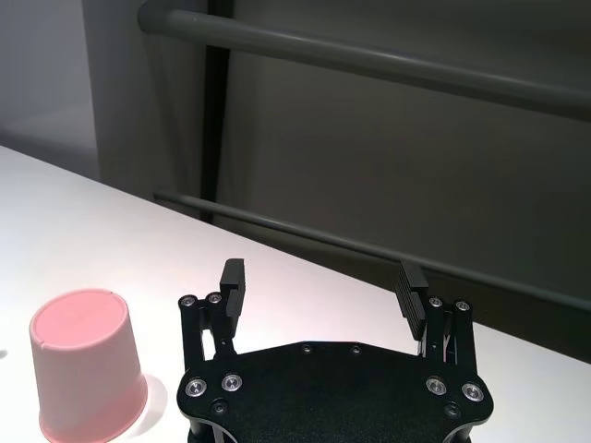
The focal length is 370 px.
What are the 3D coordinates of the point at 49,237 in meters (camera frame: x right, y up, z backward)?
(-0.281, -0.014, -0.408)

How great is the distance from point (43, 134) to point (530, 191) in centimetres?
94.8

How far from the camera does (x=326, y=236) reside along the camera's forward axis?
73.9 centimetres

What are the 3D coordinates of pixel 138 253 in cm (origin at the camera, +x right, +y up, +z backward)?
(-18.3, -3.2, -41.7)

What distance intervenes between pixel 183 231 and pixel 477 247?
2.234ft

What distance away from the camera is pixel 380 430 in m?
0.093

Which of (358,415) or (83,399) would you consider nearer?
(358,415)

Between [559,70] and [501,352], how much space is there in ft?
1.835

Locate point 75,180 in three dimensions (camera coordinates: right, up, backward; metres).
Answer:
(-0.332, 0.067, -0.539)

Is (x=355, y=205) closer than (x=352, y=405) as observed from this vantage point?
No

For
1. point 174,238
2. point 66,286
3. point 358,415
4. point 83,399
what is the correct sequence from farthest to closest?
point 174,238 > point 66,286 > point 83,399 > point 358,415

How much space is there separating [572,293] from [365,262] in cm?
47.1

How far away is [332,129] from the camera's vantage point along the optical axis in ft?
2.741

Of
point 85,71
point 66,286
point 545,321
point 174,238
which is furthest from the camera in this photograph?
point 545,321

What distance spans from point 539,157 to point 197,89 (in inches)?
30.27

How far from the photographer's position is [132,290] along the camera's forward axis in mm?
365

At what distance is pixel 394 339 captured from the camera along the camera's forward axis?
38.2 centimetres

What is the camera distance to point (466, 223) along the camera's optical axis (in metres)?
0.830

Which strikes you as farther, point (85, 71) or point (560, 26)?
point (560, 26)

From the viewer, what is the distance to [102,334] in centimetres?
20.8

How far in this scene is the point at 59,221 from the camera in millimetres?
441

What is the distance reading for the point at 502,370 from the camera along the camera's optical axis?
1.232 ft

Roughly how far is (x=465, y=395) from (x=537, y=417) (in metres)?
0.314
